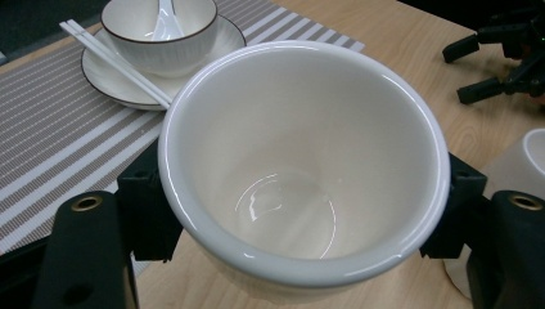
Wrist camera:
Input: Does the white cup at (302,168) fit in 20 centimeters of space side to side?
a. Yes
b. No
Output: a
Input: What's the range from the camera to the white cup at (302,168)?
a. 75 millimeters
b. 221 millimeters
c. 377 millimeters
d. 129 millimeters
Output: d
